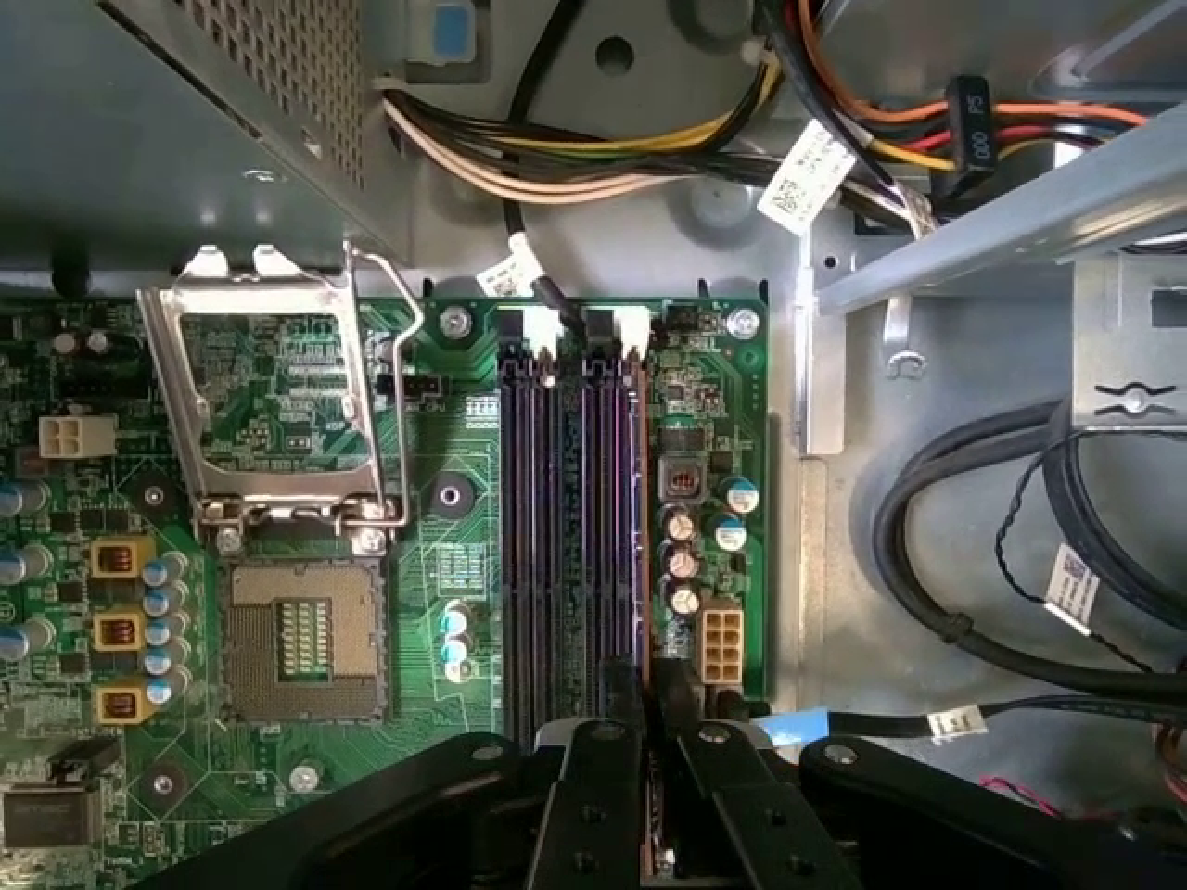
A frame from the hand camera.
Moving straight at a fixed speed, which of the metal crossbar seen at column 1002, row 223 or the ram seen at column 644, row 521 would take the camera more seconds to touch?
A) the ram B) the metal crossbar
A
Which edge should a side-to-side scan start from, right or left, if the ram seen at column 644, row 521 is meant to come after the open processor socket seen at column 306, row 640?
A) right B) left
B
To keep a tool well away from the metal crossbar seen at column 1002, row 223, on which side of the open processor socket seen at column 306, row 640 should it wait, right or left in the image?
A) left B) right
A
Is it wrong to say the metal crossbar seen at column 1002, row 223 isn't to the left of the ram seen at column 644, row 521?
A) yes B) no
B
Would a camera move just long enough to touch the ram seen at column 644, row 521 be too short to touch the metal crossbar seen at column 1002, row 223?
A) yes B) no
B
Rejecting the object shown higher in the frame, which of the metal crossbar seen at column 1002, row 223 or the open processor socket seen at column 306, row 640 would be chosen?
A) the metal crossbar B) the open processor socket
B
